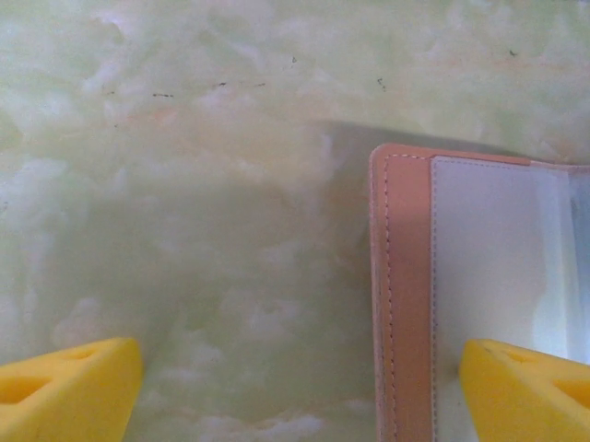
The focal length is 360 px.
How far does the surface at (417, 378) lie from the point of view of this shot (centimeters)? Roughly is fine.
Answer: It's roughly 10 cm from the lens.
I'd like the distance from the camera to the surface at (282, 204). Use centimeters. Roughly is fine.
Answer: About 11 cm from the camera.
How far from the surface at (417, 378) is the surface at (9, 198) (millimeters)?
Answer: About 118 mm apart.
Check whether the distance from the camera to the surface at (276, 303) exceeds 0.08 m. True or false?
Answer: True.
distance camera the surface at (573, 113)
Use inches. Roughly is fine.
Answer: 5 in from the camera.
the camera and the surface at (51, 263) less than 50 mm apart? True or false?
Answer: False.
